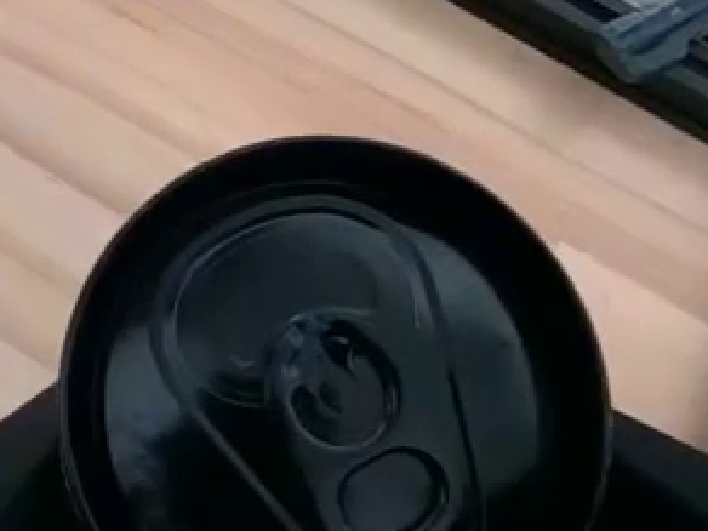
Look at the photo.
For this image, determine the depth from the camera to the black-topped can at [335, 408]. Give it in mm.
Estimated at 80 mm.

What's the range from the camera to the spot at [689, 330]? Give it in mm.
The spot at [689, 330] sits about 272 mm away.

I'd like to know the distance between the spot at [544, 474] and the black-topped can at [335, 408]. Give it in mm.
I'd say 22 mm.

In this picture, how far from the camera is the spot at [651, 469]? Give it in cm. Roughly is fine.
Its depth is about 8 cm.

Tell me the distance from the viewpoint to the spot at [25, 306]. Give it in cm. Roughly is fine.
It's roughly 22 cm from the lens.

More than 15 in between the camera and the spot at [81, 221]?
nope

